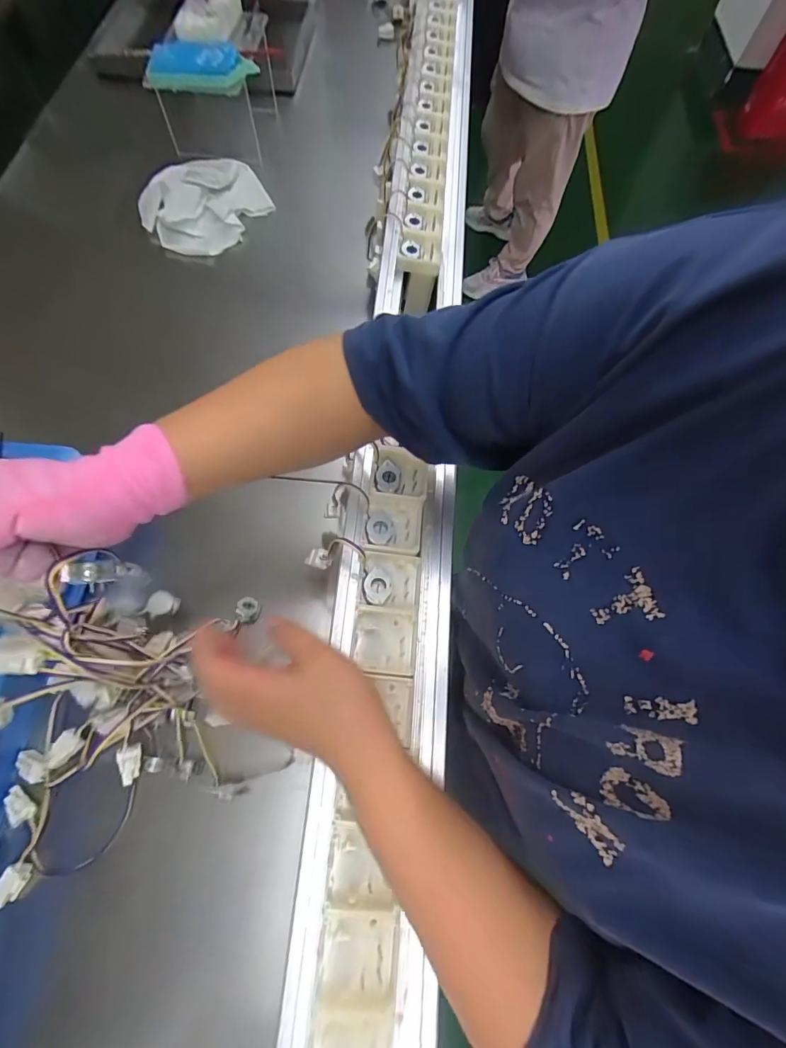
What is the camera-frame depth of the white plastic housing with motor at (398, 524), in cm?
42.1
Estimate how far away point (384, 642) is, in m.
0.374
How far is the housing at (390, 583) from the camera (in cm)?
40.1
